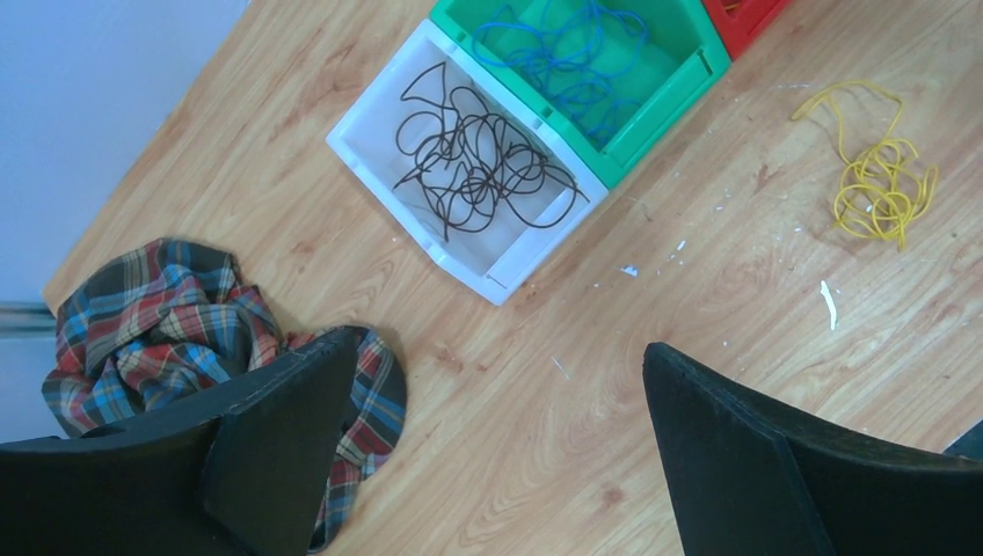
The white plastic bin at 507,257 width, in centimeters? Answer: About 11.8 cm.
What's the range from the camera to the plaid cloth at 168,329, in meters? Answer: About 0.443 m.
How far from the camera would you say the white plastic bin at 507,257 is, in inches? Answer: About 14.6 in.
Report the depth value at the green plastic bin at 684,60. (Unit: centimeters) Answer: About 37.1 cm.
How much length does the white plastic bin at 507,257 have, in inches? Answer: About 7.3 in.
